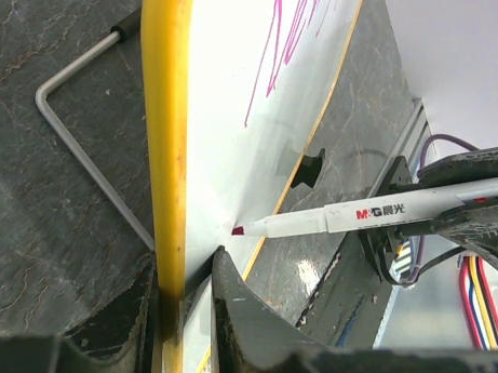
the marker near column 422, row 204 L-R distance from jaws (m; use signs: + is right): 0.077
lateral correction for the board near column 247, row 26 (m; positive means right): 0.014
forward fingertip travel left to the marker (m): 0.007
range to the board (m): 0.088
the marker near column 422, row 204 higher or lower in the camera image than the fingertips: higher
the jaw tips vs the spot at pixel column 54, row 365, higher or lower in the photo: higher
